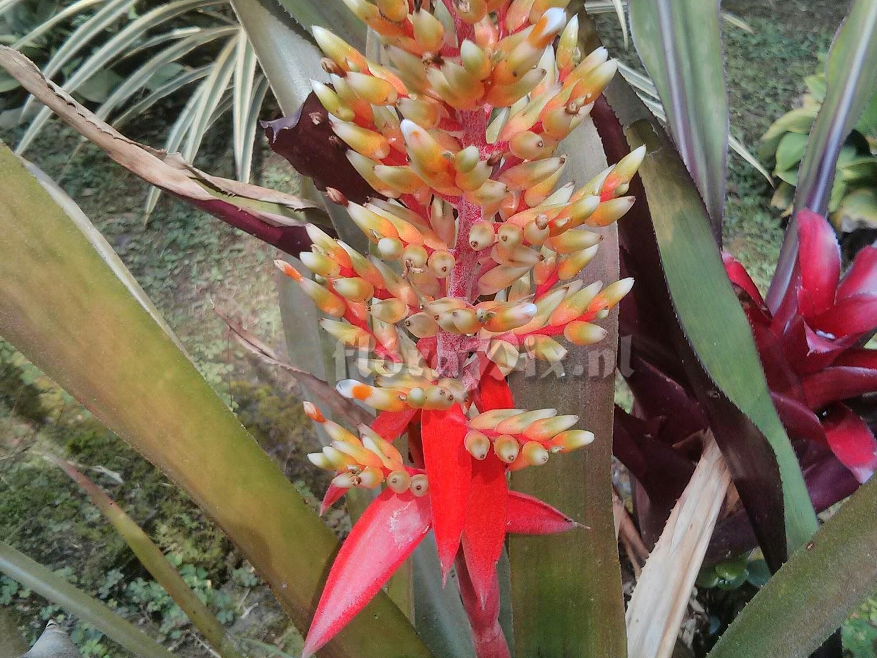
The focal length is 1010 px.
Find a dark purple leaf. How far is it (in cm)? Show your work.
Location: (678, 344)
Endpoints: (597, 104), (779, 562)
Size in pixels = sqrt((779 - 597)**2 + (562 - 104)**2) = 493 px
Actual size ~ 30.4 cm
Depth = focal length * actual size / size in pixels = 1010 * 30.4 / 493 = 62.3 cm
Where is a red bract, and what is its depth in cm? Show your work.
Location: (437, 509)
Endpoints: (305, 647), (510, 400)
Size in pixels = sqrt((510 - 305)**2 + (647 - 400)**2) = 321 px
Actual size ~ 12.9 cm
Depth = focal length * actual size / size in pixels = 1010 * 12.9 / 321 = 40.6 cm
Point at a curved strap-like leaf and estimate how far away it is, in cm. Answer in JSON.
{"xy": [586, 555], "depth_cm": 53.7}
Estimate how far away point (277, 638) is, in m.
0.851
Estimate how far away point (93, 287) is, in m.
0.460
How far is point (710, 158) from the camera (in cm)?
73.1
